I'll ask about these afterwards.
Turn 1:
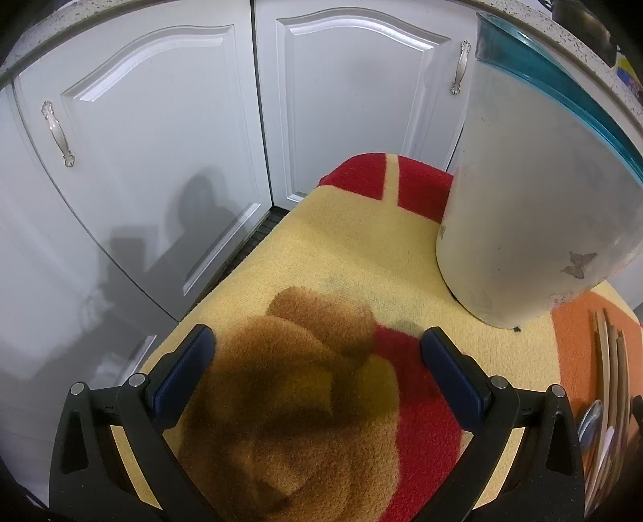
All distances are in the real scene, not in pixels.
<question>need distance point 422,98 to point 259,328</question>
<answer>17.9 in</answer>
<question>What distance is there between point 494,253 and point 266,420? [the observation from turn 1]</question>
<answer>4.5 in</answer>
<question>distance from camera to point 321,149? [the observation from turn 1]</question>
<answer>21.4 in</answer>
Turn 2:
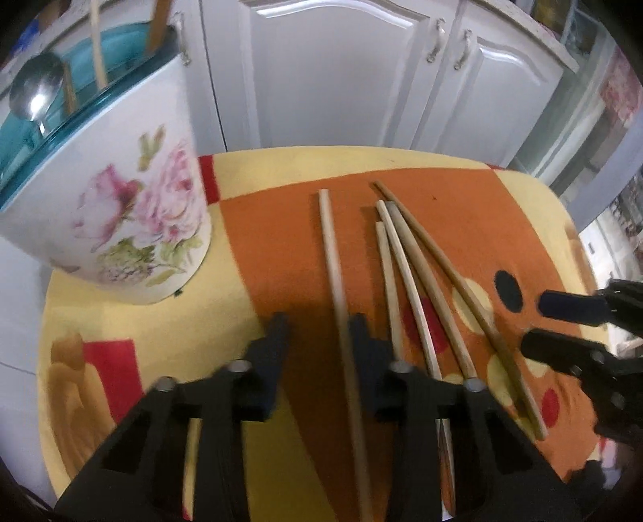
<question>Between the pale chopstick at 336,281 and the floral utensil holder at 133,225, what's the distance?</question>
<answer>4.1 in</answer>
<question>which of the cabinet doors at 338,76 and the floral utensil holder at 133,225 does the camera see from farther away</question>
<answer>The cabinet doors</answer>
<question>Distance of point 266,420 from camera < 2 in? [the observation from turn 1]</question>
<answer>No</answer>
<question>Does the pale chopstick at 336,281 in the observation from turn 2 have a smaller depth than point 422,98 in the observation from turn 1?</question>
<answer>Yes</answer>
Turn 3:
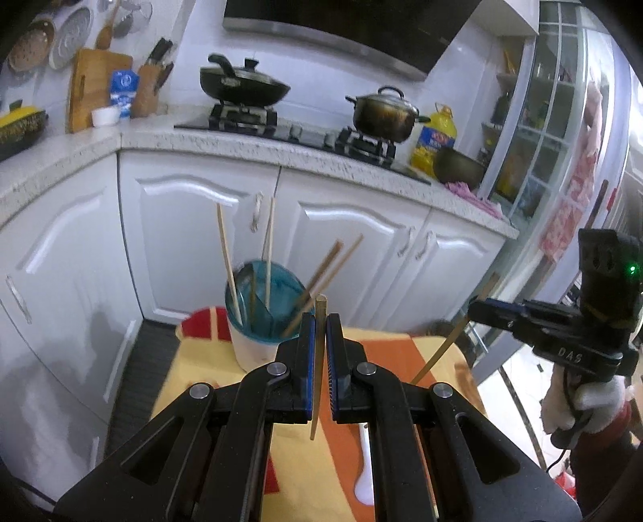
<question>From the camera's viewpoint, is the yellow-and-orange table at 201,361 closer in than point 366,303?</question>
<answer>Yes</answer>
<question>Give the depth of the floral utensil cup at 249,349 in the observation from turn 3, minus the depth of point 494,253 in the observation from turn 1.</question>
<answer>8.2 in</answer>
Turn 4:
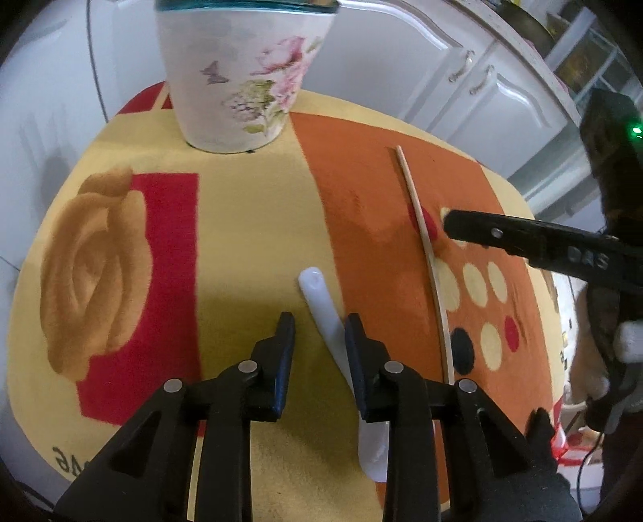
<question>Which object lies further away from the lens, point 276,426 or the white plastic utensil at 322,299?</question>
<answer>The white plastic utensil at 322,299</answer>
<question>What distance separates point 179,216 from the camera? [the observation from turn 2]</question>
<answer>3.9 in</answer>
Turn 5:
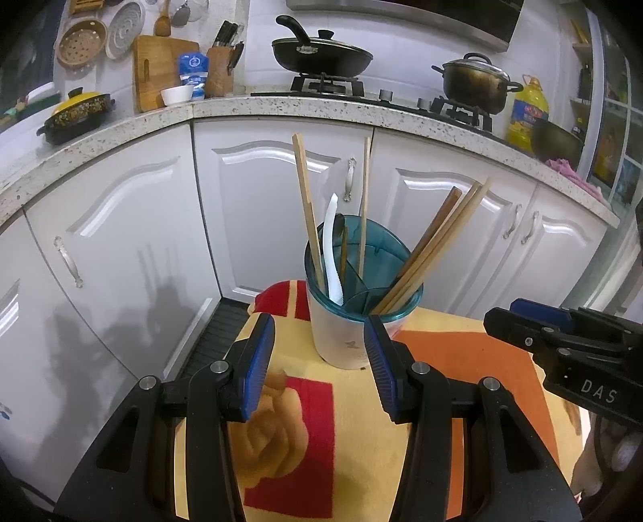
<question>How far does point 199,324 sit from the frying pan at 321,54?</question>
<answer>35.8 in</answer>
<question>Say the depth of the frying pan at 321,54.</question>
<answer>19.2 in</answer>
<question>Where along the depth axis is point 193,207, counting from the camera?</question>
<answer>24.8 in</answer>
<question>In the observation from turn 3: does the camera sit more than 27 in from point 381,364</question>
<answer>No</answer>
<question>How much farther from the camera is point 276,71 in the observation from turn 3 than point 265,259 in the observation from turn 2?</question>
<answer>26.5 in</answer>
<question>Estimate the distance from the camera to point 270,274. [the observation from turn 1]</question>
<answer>5.0 in</answer>
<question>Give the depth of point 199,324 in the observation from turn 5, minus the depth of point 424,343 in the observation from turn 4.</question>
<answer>24.0 in</answer>
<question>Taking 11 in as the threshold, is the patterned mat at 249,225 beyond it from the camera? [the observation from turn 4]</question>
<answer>No</answer>
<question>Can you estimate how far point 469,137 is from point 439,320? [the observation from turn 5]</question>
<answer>14.6 in</answer>
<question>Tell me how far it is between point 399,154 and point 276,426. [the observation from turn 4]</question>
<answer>9.3 in</answer>
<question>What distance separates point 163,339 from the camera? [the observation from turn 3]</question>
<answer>31.1 in</answer>
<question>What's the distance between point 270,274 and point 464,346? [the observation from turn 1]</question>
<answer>4.2 in</answer>
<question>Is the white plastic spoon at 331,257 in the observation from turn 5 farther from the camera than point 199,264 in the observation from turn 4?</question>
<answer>Yes</answer>
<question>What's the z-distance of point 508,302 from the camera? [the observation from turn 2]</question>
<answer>5.4 in</answer>
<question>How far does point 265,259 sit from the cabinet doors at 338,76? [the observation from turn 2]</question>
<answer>16.2 in</answer>
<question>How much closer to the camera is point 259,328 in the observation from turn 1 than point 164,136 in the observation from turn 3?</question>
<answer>12.8 in</answer>
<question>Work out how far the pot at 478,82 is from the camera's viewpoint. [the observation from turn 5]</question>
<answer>18.0 in</answer>
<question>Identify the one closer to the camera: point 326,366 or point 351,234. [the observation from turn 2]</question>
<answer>Point 326,366</answer>
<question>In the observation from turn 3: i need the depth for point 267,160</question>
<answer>20.2 in</answer>
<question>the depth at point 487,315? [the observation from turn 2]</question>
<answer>5.1 in</answer>
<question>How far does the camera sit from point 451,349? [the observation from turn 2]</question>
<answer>4.8 in</answer>
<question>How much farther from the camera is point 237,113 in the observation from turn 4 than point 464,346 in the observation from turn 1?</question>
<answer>1.0 in</answer>
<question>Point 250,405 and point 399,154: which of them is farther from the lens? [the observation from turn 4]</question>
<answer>Point 399,154</answer>
